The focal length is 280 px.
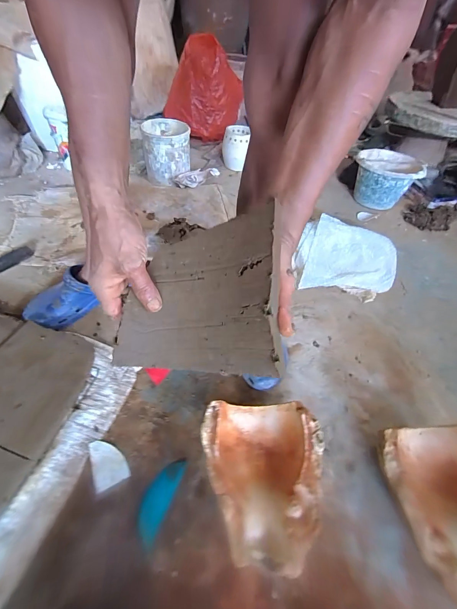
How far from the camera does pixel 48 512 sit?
43.3 centimetres

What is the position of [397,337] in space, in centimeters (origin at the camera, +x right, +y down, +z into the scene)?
(43.9, 8.7, 71.6)

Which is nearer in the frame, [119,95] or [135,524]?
[119,95]

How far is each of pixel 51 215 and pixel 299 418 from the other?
3.177ft

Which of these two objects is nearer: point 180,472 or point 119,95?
point 119,95

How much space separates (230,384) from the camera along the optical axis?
59.7cm

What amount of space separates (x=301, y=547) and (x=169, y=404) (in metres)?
0.312

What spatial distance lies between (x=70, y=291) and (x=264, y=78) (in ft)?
1.793

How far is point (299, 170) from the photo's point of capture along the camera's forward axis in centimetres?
30.4

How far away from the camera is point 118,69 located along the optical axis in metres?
0.280

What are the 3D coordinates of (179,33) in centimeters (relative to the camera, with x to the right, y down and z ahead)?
(-27.1, -149.9, 151.9)

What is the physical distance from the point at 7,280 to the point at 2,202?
0.390m

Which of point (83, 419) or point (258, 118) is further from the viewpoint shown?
point (83, 419)

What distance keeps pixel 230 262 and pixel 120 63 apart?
0.232 metres

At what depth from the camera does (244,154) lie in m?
1.140

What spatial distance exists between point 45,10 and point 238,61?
143.5 centimetres

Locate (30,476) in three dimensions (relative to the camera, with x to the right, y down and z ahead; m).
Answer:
(-0.328, 0.285, 0.456)

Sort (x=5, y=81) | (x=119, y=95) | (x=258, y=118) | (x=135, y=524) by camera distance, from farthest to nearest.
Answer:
1. (x=5, y=81)
2. (x=135, y=524)
3. (x=258, y=118)
4. (x=119, y=95)

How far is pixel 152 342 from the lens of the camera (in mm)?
332

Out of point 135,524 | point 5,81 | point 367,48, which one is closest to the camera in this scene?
point 367,48

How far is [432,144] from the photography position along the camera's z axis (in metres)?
1.368

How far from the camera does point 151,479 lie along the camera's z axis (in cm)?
47.1

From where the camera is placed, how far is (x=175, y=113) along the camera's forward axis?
1228mm
